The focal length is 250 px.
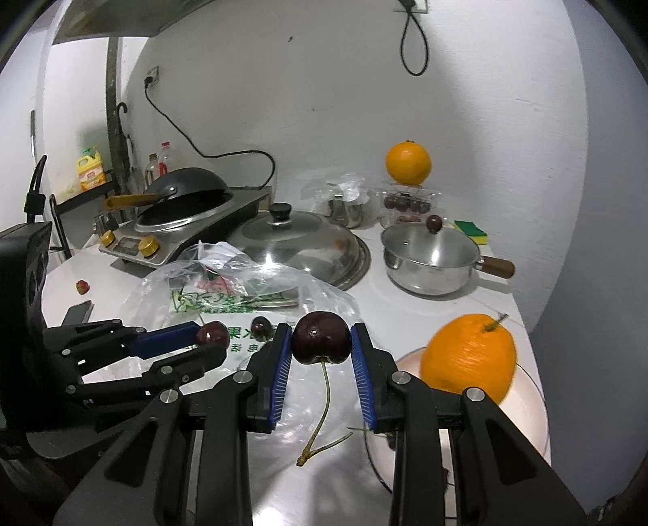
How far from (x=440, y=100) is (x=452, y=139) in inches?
4.05

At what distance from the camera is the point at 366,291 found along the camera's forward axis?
0.383 metres

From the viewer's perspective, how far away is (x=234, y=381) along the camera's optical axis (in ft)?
0.246

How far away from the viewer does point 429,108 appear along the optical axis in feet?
1.556

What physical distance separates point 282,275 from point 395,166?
31.5 cm

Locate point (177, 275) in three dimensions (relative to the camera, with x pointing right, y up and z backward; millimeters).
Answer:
(-210, -15, -324)

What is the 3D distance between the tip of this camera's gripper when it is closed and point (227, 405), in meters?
0.072

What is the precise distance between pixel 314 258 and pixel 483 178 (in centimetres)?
48.1

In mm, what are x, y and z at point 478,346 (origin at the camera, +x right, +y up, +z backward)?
(121, -62, -155)

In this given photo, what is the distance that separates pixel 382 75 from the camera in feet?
1.546

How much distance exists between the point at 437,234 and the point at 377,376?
1.209 feet

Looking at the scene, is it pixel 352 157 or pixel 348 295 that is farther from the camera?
pixel 352 157

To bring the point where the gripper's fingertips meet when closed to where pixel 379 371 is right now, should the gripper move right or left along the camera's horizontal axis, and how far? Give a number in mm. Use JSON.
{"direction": "right", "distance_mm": 20}

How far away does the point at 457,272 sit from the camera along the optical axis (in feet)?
1.032

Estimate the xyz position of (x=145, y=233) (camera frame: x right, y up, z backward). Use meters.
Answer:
(-0.380, 0.070, -0.442)

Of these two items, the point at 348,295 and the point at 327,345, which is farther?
the point at 348,295

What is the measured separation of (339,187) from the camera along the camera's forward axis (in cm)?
53.7

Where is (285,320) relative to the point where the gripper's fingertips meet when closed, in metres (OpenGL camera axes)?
(-0.048, -0.038, -0.199)

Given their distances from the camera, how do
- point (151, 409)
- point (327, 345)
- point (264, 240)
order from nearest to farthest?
point (151, 409)
point (327, 345)
point (264, 240)

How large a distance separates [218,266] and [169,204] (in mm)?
332

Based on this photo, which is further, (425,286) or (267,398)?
(425,286)

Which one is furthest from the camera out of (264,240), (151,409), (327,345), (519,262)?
(519,262)

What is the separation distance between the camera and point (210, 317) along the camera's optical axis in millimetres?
338

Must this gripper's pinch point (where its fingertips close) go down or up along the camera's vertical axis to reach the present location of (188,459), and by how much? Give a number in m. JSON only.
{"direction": "down", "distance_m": 0.021}

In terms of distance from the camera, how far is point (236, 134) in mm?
682

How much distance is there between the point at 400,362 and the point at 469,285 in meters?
0.245

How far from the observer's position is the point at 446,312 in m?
0.325
